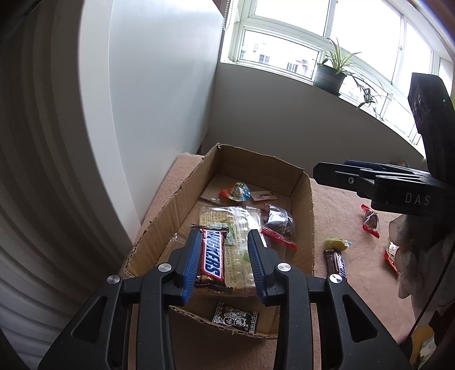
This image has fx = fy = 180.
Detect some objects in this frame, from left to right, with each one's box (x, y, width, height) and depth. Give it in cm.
cardboard box: [123, 144, 191, 194]; 32.3 cm
snickers bar: [192, 225, 40, 67]; 13.1 cm
clear plastic snack package: [199, 206, 63, 87]; 20.5 cm
black candy packet: [212, 301, 47, 33]; 14.4 cm
clear plastic snack package: [220, 182, 31, 20]; 26.5 cm
clear plastic snack package: [261, 203, 36, 46]; 21.0 cm
potted green plant: [313, 39, 46, 57]; 54.8 cm
red clear snack packet: [361, 204, 19, 35]; 27.2 cm

